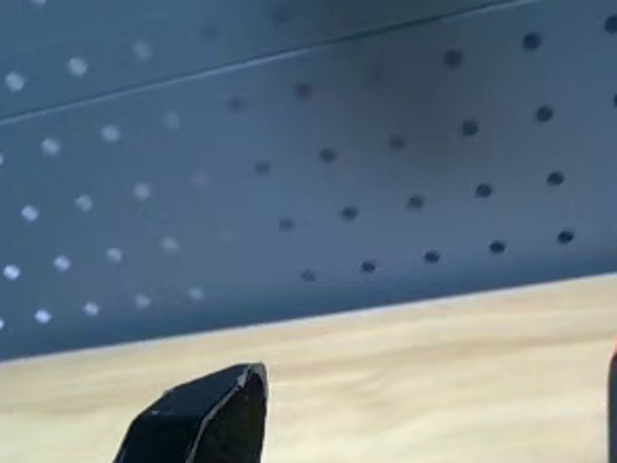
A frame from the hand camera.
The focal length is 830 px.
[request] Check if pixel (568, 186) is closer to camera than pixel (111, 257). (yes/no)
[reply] yes
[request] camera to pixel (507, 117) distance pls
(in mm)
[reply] The photo places pixel (507, 117) at a depth of 297 mm.
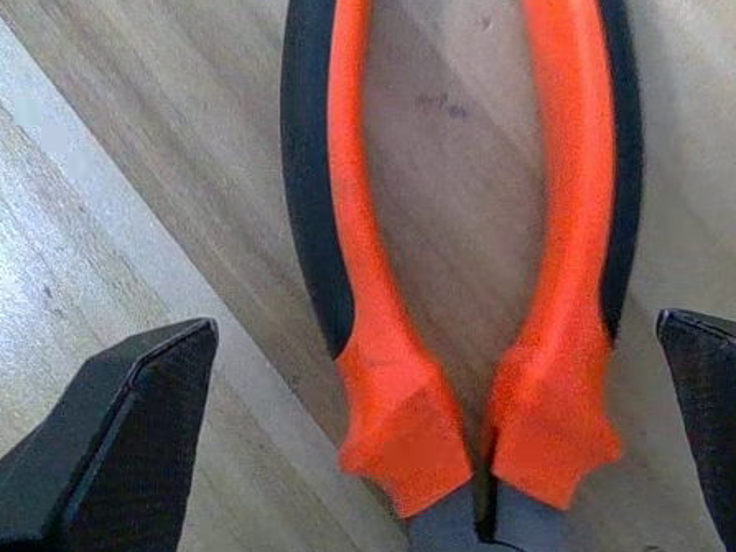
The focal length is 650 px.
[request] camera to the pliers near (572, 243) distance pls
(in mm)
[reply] The photo places the pliers near (572, 243) at a depth of 104 mm.
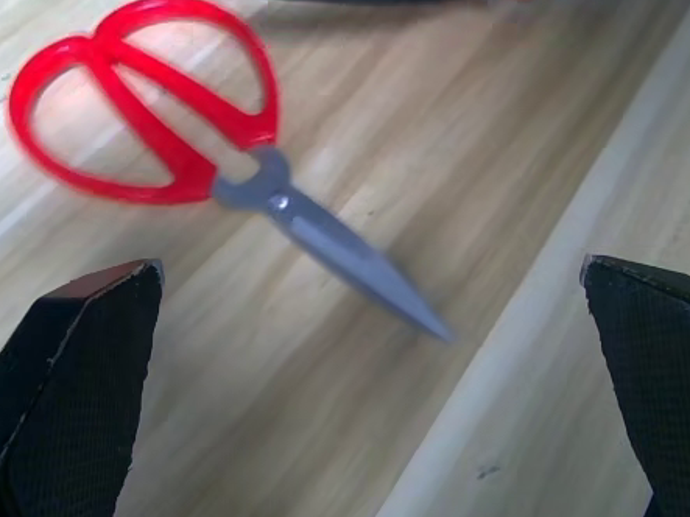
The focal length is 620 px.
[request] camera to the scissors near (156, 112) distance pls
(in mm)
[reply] The photo places the scissors near (156, 112) at a depth of 210 mm.
